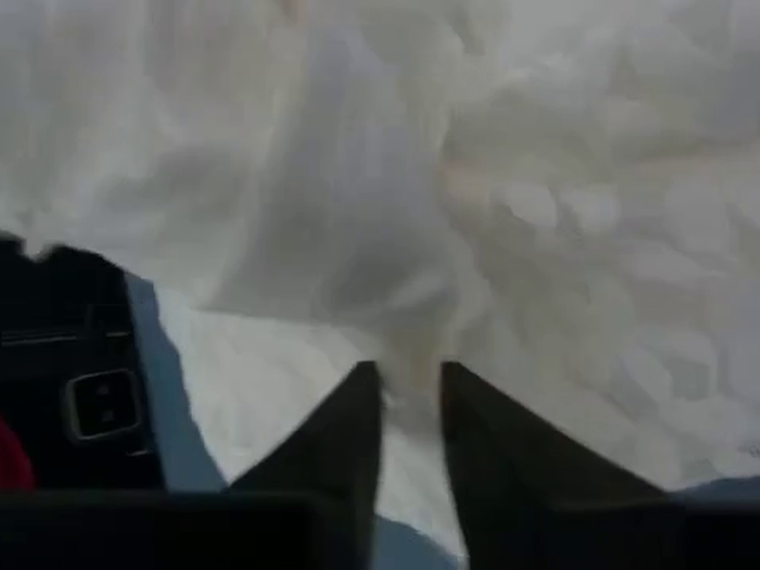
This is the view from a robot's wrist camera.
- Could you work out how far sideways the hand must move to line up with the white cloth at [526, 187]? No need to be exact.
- right 4cm
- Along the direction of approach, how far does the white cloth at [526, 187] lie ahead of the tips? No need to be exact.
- about 5cm
